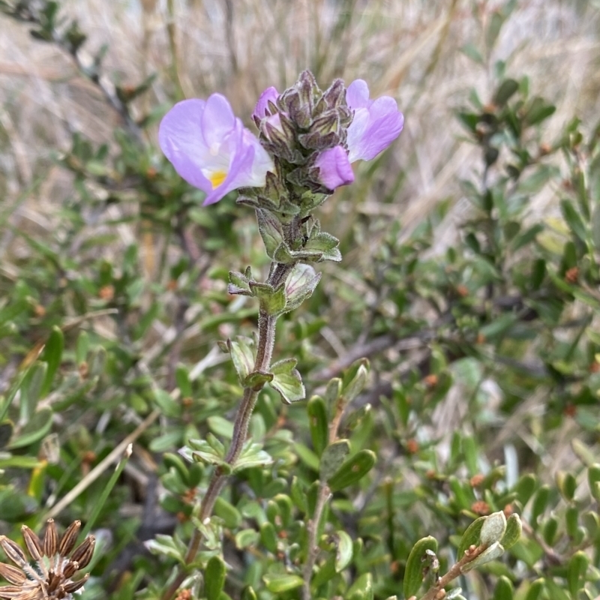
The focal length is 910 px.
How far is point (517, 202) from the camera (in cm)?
18.6
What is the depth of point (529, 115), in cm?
18.4
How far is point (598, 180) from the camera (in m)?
0.171
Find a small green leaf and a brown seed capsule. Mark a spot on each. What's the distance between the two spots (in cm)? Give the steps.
Small green leaf: at (52, 358), depth: about 15.2 cm
Brown seed capsule: at (69, 538), depth: about 11.0 cm
Gap in the image plane: about 2.3 cm
Depth gap = 15.2 - 11.0 = 4.2 cm
Distance = sqrt(gap in the image plane^2 + depth gap^2) = sqrt(2.3^2 + 4.2^2) = 4.8 cm
